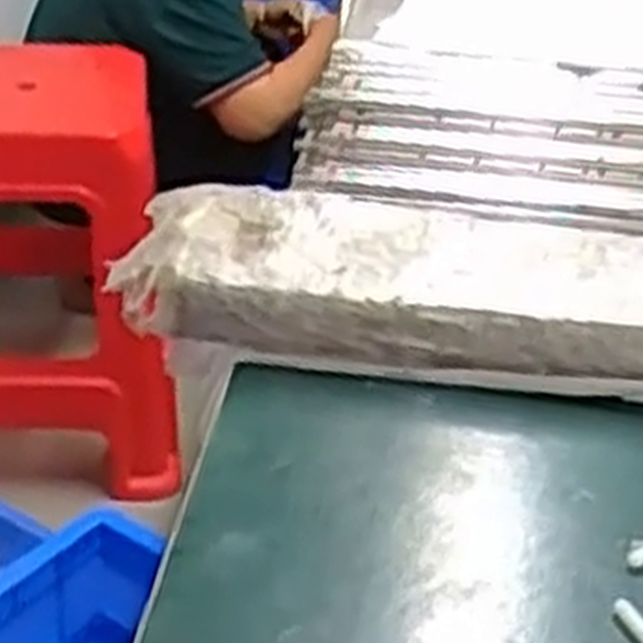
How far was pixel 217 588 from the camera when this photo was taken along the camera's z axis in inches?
21.29

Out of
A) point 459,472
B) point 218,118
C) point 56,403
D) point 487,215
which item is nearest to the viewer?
point 459,472

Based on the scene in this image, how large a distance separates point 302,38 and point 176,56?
275mm

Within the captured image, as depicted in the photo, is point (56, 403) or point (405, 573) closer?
point (405, 573)

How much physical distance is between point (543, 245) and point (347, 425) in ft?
0.51

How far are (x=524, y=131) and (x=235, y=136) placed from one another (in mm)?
1104

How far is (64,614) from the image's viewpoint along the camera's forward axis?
1055 mm

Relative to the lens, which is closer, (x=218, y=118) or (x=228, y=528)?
(x=228, y=528)

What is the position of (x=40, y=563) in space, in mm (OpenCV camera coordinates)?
(-208, 179, 1024)

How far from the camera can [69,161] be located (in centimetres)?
149.4

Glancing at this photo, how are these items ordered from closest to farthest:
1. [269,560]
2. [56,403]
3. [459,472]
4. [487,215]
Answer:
[269,560], [459,472], [487,215], [56,403]

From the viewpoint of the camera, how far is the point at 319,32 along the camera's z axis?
1.97m

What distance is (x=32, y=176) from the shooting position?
4.813 feet

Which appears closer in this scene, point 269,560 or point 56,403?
point 269,560

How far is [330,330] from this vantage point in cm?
68.0

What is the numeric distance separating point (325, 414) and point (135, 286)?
12.2cm

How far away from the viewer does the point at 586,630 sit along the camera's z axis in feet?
1.80

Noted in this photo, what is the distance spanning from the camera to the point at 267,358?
690 millimetres

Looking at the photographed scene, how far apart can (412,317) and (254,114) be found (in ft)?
3.86

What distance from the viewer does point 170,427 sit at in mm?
1707

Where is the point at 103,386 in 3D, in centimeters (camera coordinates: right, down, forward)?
(-26.2, 7.9, 166.0)

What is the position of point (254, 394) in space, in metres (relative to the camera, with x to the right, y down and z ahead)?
(-0.032, 0.034, 0.661)

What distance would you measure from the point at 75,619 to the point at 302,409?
19.04 inches
